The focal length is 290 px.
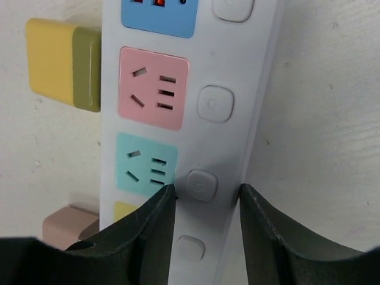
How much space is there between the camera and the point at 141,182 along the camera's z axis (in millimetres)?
154

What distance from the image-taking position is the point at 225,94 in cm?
12.4

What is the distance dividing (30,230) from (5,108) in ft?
0.339

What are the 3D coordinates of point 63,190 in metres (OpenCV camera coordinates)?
(-0.093, 0.036, 0.217)

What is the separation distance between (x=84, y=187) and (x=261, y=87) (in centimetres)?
14.8

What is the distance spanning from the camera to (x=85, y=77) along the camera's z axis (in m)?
0.147

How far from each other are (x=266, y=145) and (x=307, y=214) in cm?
4.8

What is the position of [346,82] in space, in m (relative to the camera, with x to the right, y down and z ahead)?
(0.076, -0.029, 0.135)

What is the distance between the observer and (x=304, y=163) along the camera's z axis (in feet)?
0.506

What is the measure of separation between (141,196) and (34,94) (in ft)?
0.338

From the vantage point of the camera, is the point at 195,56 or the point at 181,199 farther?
the point at 181,199

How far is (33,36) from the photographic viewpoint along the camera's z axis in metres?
0.152

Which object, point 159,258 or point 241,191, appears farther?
point 241,191

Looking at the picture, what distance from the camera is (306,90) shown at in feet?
0.466

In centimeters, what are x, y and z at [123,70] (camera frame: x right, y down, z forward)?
(-3.0, -3.3, 13.6)

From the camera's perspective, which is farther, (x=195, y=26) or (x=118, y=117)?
(x=118, y=117)

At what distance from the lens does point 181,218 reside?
0.504 feet

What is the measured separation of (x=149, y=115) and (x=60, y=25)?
62mm

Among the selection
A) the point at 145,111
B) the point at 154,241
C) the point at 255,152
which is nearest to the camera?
the point at 154,241

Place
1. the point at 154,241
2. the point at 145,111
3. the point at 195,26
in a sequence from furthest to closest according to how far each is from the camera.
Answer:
the point at 145,111
the point at 195,26
the point at 154,241

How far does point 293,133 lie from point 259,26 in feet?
0.207

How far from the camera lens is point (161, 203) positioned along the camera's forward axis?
0.373ft

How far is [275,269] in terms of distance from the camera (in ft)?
0.215
